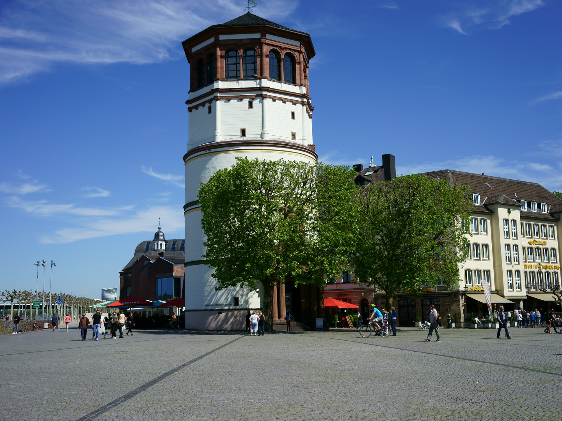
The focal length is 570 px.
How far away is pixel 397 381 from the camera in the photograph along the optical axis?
13.0 m

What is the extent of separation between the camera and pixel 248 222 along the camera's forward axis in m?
37.3

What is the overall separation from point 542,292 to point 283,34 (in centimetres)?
4151

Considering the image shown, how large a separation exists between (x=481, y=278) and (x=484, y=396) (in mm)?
51701

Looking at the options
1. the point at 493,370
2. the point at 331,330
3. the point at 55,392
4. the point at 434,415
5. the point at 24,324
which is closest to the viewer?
the point at 434,415

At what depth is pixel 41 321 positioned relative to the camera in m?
68.1

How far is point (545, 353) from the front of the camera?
2030 cm

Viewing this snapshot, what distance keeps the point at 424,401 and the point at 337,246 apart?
2825 cm

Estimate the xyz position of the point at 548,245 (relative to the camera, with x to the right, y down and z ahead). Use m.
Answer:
(32.17, 4.25, 68.09)

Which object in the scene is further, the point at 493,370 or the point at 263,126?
the point at 263,126

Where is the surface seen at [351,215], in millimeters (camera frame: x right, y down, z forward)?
(4911, 364, 39254)

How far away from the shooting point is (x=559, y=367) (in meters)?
15.5

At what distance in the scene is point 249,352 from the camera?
22.1 metres

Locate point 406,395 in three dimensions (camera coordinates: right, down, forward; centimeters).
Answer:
(245, 361, 1102)

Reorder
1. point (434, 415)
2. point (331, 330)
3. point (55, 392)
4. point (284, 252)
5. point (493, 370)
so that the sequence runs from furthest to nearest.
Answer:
point (331, 330)
point (284, 252)
point (493, 370)
point (55, 392)
point (434, 415)

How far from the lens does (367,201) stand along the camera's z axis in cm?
4613

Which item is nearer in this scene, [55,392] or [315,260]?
[55,392]

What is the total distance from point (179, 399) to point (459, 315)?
160 feet

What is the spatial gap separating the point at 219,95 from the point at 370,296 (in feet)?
89.9

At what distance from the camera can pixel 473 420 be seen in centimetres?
895

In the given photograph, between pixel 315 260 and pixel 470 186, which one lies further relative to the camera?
pixel 470 186

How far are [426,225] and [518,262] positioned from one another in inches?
963

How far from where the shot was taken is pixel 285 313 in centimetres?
4466
